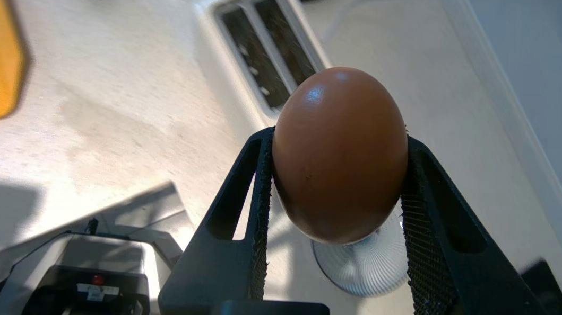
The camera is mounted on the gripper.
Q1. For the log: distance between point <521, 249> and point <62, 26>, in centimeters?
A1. Estimated: 83.2 centimeters.

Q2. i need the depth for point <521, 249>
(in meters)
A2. 0.577 meters, roughly.

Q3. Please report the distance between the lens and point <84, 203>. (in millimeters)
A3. The depth is 473 millimeters.

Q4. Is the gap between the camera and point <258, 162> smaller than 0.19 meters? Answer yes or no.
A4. Yes

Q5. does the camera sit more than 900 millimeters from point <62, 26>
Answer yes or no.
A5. No

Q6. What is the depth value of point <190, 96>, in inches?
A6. 20.5 inches from the camera.

